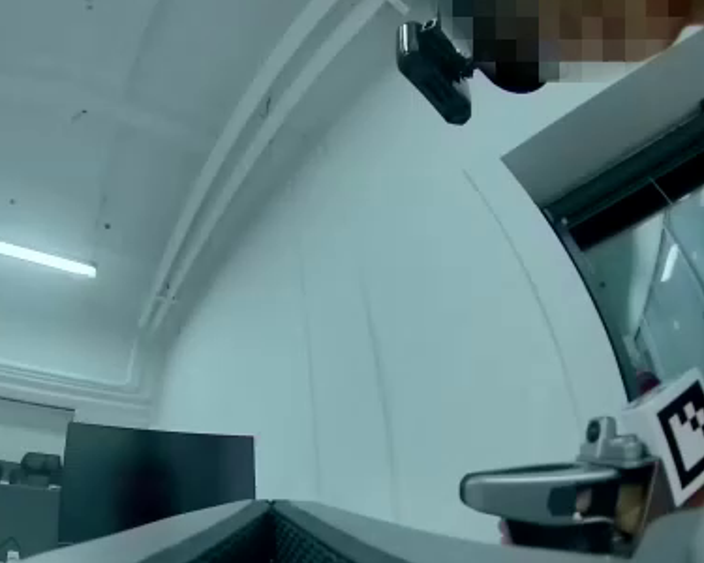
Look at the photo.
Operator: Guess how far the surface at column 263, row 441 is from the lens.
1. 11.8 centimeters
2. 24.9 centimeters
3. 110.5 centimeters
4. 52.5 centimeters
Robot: 3. 110.5 centimeters
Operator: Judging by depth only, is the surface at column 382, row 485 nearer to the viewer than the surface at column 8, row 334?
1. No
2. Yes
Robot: 2. Yes
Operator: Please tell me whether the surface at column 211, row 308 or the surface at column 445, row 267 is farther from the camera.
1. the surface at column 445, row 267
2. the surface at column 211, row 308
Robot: 2. the surface at column 211, row 308
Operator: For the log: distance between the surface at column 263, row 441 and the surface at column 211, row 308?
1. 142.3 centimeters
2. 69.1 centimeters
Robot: 1. 142.3 centimeters
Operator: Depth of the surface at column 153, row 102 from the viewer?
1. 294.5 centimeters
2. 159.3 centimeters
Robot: 2. 159.3 centimeters
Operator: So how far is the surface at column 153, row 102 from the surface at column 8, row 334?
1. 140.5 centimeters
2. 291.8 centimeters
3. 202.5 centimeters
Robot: 2. 291.8 centimeters
